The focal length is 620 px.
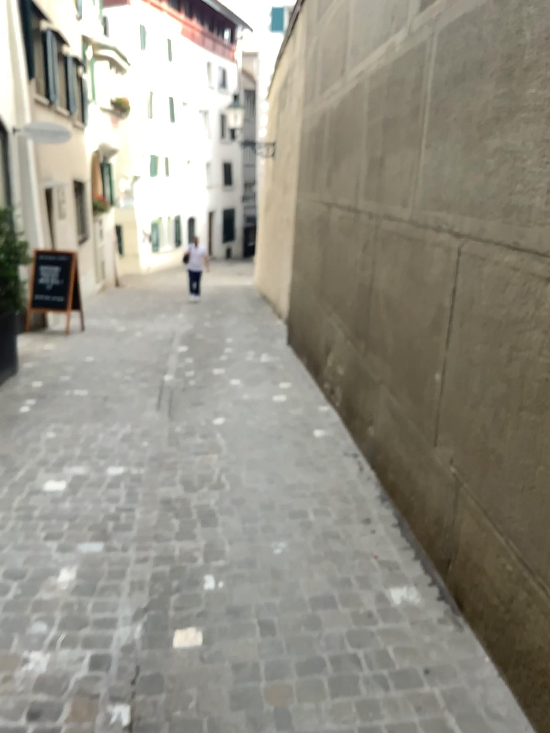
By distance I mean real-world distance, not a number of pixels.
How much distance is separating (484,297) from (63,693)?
6.18 feet

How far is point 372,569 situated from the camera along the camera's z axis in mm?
2629

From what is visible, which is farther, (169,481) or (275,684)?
(169,481)

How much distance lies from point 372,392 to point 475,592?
5.44 feet

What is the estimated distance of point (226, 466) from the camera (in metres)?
3.80

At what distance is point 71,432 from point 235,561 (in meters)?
2.05

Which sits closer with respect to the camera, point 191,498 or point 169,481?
point 191,498

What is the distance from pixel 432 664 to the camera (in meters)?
2.06

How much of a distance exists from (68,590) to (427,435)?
1.63 m

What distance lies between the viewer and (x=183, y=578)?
8.47ft

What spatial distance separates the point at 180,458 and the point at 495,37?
9.37 ft

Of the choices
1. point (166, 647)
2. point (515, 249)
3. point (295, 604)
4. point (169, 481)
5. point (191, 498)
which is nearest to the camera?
point (515, 249)

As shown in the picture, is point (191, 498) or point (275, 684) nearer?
point (275, 684)

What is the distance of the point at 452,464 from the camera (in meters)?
2.42

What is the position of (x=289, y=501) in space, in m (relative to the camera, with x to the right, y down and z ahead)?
(0.08, 0.76, 3.30)

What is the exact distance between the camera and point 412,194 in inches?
118

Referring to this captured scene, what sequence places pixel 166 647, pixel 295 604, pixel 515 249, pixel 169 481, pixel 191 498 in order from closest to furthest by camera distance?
pixel 515 249
pixel 166 647
pixel 295 604
pixel 191 498
pixel 169 481

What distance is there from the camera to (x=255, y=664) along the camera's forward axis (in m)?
2.06

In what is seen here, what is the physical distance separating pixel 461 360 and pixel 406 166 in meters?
1.24

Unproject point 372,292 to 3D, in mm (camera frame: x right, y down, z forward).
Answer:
(602, -406, 3787)

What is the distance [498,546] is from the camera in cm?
202

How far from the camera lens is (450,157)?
2.50 metres

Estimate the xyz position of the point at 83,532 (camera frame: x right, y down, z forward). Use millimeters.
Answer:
(-905, 826, 2939)
